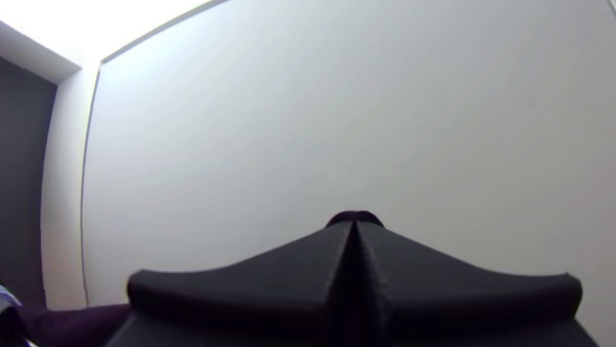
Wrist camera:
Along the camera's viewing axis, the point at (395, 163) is 65.0 cm out.
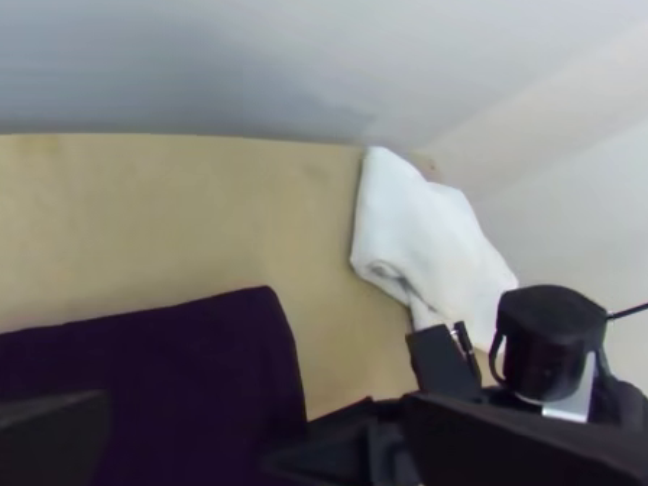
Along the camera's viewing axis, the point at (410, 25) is 62.0 cm out.
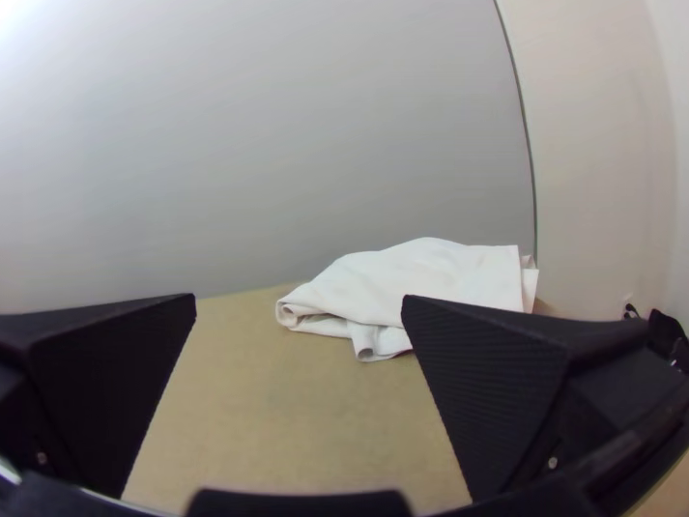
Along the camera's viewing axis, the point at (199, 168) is 60.3 cm out.
